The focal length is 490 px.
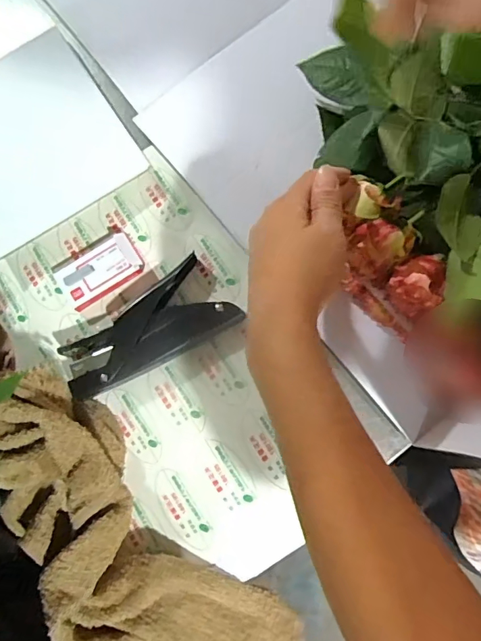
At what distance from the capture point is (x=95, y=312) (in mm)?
434

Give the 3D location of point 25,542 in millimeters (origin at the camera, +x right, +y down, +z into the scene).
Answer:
(-161, 166, 364)

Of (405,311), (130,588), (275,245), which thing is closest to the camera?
(275,245)

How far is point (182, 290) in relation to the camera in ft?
1.433

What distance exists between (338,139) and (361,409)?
0.749 ft

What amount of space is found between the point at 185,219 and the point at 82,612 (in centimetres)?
33.2

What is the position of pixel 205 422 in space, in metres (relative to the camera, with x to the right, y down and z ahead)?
(-0.029, 0.085, 0.409)

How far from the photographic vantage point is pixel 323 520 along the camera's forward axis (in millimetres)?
223

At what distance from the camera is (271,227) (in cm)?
29.3

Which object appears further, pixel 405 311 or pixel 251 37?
pixel 251 37

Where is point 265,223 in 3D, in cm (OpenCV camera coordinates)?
(1.5, -6.0, 29.8)

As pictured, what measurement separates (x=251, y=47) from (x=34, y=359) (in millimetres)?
361

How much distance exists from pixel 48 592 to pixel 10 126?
40.7 centimetres

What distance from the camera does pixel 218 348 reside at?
0.417m

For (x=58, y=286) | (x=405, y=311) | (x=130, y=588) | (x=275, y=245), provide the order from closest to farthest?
1. (x=275, y=245)
2. (x=405, y=311)
3. (x=130, y=588)
4. (x=58, y=286)

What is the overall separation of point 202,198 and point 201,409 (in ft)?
0.624

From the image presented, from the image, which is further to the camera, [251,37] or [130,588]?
[251,37]

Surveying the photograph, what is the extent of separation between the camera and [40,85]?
1.556ft

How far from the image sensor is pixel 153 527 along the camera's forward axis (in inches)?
16.11

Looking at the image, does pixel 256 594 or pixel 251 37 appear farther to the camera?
pixel 251 37

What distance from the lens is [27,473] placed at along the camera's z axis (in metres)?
0.358

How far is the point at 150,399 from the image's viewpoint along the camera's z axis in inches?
16.34
